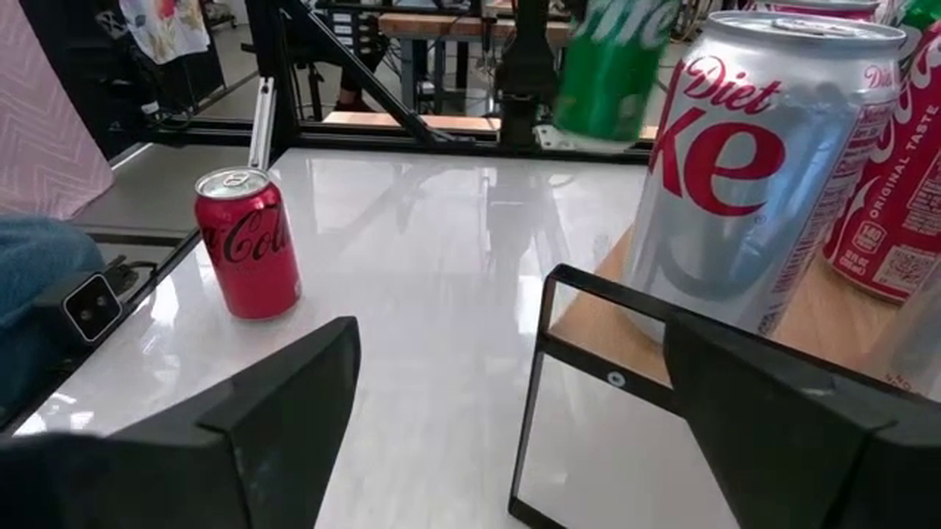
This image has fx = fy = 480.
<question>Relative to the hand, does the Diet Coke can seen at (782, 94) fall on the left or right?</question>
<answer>Right.</answer>
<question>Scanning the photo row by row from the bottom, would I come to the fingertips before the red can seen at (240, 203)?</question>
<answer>Yes.</answer>
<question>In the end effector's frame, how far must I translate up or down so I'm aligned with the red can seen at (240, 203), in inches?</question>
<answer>It's 1.0 in down.</answer>
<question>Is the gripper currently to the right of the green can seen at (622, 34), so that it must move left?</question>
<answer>No</answer>
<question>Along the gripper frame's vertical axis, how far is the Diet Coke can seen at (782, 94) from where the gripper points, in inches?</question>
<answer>Shift 2.1 in up.</answer>
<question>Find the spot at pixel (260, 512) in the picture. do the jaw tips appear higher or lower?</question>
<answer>The jaw tips are higher in the picture.</answer>
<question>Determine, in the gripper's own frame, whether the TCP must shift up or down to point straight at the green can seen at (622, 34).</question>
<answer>It's up.</answer>
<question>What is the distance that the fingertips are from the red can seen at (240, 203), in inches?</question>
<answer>That's about 12.8 in.</answer>
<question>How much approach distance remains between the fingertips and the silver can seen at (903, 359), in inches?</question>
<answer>That'd be 1.9 in.</answer>
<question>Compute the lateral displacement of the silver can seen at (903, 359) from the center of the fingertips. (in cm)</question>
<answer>Something like 14.1 cm right.</answer>
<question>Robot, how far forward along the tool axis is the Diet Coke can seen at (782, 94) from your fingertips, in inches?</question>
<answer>About 1.8 in, forward only.</answer>
